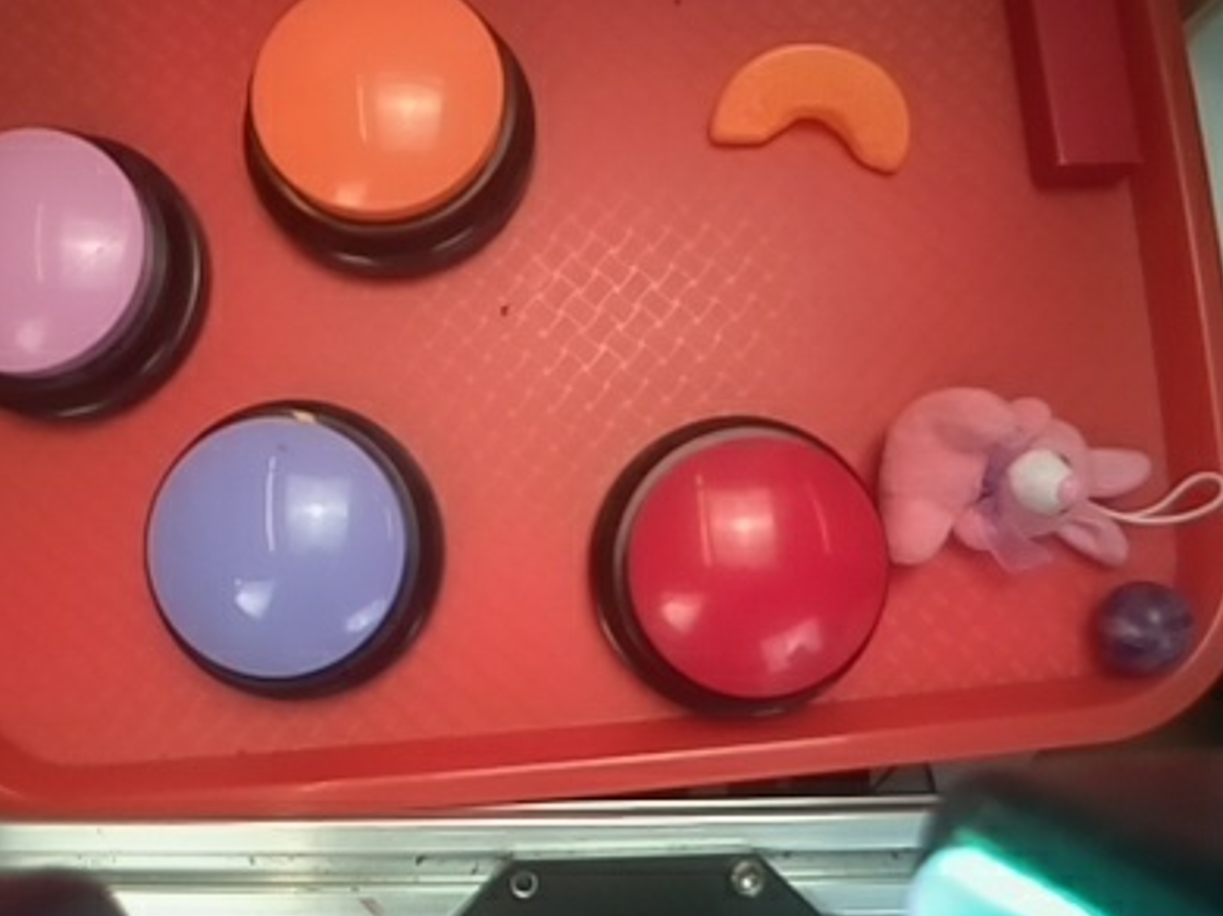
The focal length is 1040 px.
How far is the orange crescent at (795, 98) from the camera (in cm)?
32.6
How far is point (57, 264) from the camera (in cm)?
29.1
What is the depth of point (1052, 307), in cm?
32.4
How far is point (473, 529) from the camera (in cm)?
31.7
